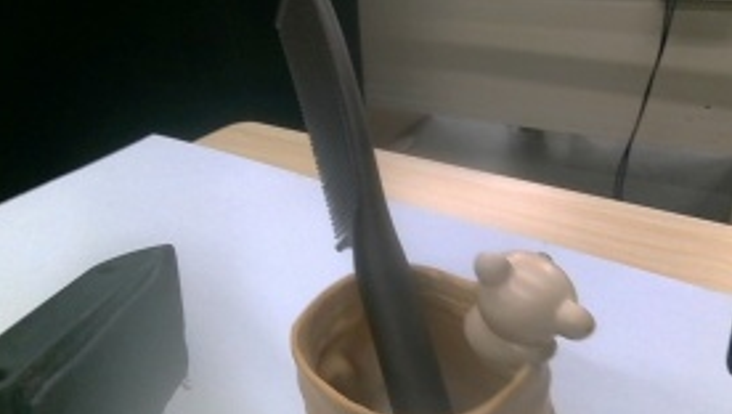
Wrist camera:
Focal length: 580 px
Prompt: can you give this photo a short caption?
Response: comb standing in a bear cup

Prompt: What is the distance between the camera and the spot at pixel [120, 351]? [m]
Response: 0.071 meters

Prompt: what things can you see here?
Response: there's a dark comb, a tan cup with a little animal figure on it, a white sheet on a wooden table, a dark object on the left and a cable in the background.

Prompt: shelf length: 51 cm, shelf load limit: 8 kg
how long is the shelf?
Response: 51 cm

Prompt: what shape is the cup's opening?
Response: it's roundish, like a slightly uneven circle.

